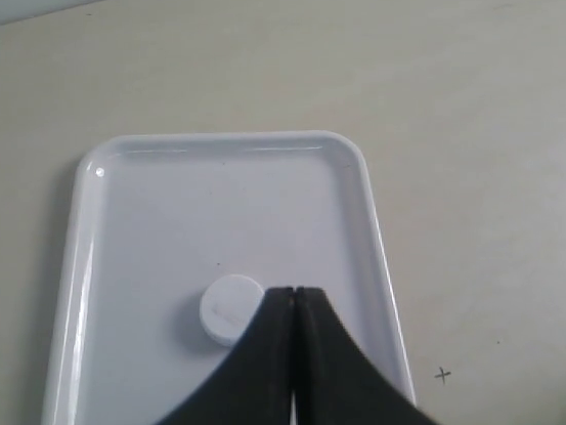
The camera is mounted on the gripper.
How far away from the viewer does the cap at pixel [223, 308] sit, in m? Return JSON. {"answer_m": 0.311}
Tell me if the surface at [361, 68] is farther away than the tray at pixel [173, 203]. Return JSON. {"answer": true}
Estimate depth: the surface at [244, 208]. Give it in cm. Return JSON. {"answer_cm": 36.1}
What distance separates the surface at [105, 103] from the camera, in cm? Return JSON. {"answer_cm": 40.1}
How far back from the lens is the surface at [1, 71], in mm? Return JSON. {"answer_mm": 412}
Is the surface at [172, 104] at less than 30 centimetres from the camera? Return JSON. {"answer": false}
